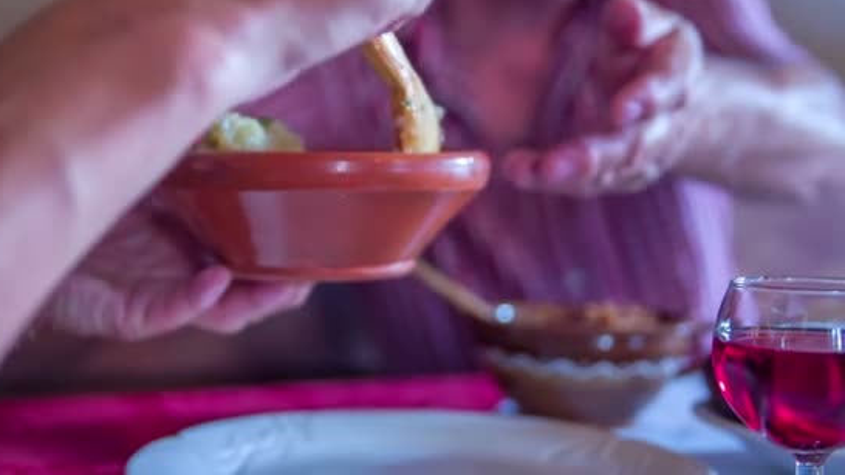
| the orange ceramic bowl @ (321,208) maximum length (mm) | 160 |
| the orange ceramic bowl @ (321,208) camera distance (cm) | 78.3 |
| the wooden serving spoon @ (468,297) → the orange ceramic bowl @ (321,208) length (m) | 0.335 |
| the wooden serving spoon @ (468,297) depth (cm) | 109.8 |
